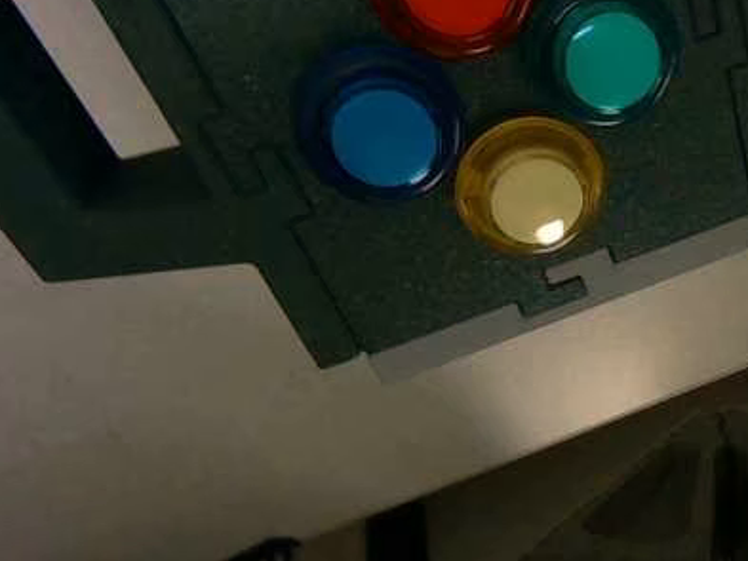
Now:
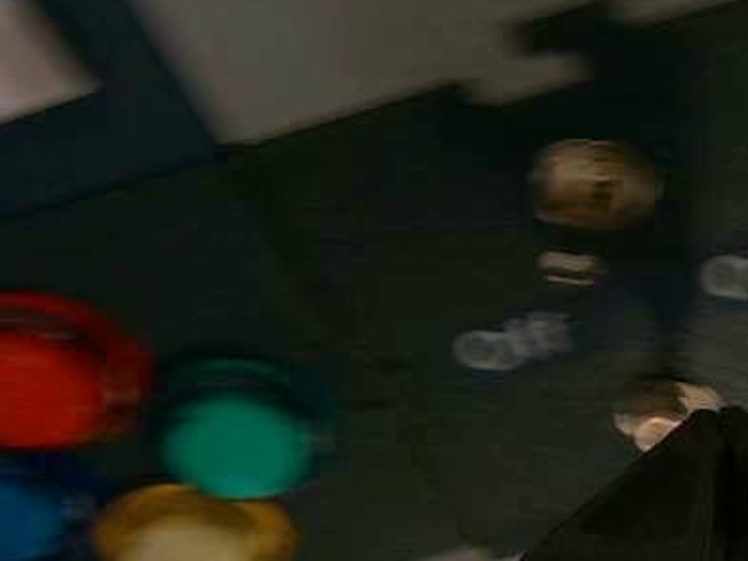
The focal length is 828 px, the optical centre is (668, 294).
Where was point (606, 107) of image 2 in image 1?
out of view
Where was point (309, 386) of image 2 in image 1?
[666, 13]
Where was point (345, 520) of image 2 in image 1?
[659, 176]
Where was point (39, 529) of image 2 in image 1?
[425, 152]
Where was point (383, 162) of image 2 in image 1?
out of view
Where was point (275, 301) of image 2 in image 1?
out of view
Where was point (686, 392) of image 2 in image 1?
out of view
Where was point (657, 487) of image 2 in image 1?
on the gripper
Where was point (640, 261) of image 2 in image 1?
out of view
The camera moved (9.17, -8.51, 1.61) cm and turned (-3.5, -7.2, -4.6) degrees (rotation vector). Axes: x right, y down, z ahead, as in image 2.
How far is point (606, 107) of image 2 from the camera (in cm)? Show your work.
Same point in image 1: out of view, so can't triangulate
Estimated depth ≈ 13.1 cm
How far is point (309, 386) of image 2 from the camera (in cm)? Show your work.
Same point in image 1: (666, 13)
Lens distortion: small
Corrected for the turn = (666, 13) rotated by (3.5, 7.2, 4.6) degrees = (797, -43)
Shift in x = 797 - 309 = 488 px
Pixels from centre = 797 - 668 = 129 px
Depth = (focal length · move right - pixels from centre · move ahead) / shift = (828 · 9.17 - 129 · 1.61) / 488 = (7592.76 - 207.69) / 488 = 7385.07 / 488 = 15.1 cm
